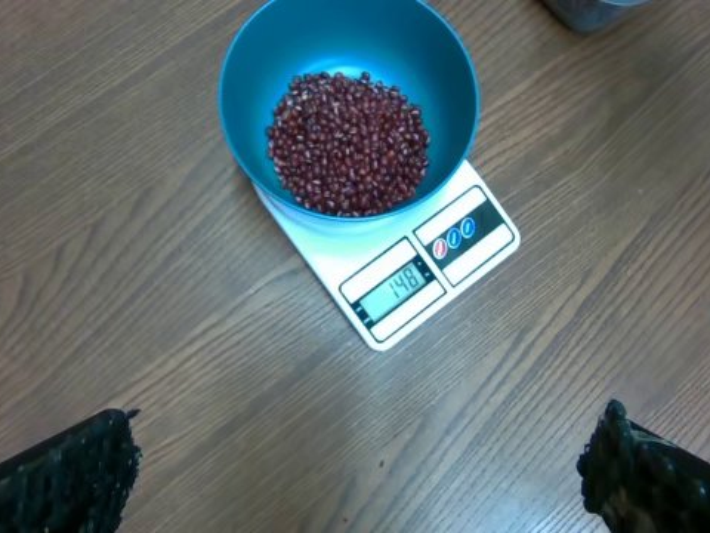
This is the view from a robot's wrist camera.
**what depth is the spot at (39, 436) at**
about 36.3cm

**what depth is the spot at (505, 372) at**
about 38.2cm

**what depth is the spot at (623, 492) at**
about 8.5cm

**what depth is the spot at (382, 366) at**
about 38.0cm

**what depth is the spot at (99, 144) at**
about 40.3cm

**what depth is the spot at (571, 169) at**
about 41.3cm

**How far off is the spot at (623, 492) from the spot at (382, 366)?**
about 29.8cm

**Camera distance of the spot at (639, 129)?**
about 42.2cm

